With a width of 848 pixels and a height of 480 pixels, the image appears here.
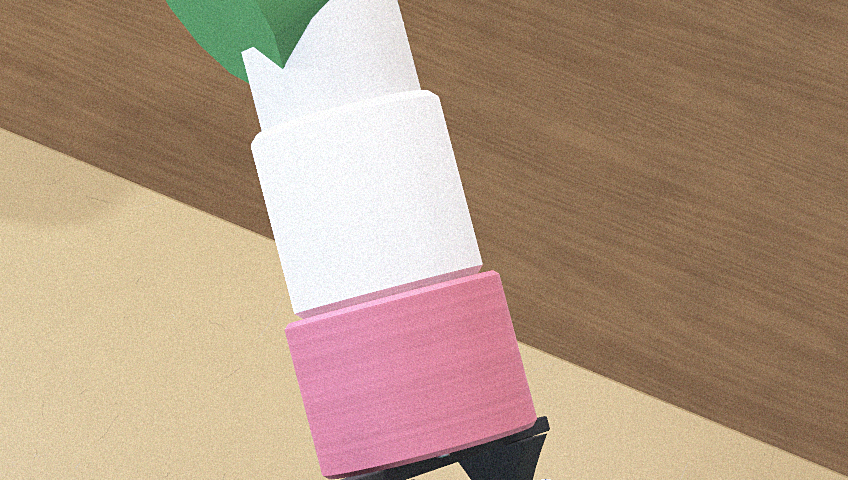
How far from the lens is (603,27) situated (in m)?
2.150

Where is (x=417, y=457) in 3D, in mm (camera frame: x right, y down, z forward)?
(-2, 78, 865)

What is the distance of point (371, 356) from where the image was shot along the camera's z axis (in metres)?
0.868

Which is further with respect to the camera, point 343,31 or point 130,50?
point 130,50

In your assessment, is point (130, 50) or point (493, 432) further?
point (130, 50)

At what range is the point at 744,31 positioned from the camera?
2.152 meters

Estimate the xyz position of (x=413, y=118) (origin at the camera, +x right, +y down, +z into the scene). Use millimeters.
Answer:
(-4, -44, 883)

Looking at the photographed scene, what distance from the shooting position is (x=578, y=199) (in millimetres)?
2066

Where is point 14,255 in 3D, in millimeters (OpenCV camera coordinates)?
(-226, 9, 1334)

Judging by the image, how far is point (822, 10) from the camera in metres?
2.165

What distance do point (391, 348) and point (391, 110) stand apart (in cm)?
8.7

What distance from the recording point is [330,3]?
0.881 metres

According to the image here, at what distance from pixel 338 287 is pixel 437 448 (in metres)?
0.068

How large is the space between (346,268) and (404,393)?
0.050m

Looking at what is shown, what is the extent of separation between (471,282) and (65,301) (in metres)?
0.491

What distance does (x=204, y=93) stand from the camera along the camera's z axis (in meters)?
2.105

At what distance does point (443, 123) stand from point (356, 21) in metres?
0.052

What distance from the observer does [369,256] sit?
0.872m

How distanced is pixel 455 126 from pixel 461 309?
1.229 m

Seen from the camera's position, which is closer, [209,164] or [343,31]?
[343,31]

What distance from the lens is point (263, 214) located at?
6.726 ft
